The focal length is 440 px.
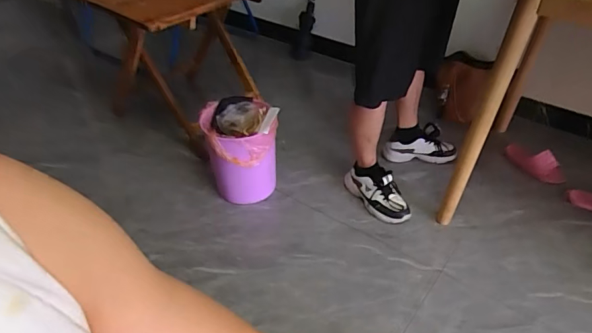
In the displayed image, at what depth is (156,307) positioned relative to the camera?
27.5 cm

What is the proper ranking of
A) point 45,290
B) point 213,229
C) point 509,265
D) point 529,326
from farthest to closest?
point 213,229 → point 509,265 → point 529,326 → point 45,290

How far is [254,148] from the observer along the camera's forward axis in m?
1.237

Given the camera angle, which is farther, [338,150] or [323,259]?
[338,150]

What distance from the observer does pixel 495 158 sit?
1.550m

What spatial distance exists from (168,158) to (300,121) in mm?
515

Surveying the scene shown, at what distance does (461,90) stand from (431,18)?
1.790 feet

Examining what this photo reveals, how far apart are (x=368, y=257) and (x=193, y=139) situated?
0.758 meters

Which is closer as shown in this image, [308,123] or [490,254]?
[490,254]

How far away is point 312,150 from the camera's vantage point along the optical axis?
1.571m

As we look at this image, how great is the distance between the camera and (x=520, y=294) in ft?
3.622

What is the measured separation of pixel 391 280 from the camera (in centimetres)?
115.6

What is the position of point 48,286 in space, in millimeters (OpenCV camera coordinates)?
(-114, 56, 210)

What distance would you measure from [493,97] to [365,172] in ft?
1.427

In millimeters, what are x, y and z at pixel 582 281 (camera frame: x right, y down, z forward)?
(788, 316, 1137)

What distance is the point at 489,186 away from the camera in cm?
144.2

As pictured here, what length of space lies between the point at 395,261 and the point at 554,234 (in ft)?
1.631

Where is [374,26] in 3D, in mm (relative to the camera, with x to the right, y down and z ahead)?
(216, -382, 1203)

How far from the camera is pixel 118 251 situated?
264 mm

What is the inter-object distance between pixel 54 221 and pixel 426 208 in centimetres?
123.2

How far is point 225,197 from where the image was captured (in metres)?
1.443

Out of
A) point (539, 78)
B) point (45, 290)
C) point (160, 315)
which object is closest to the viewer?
point (45, 290)

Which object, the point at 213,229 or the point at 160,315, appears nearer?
the point at 160,315
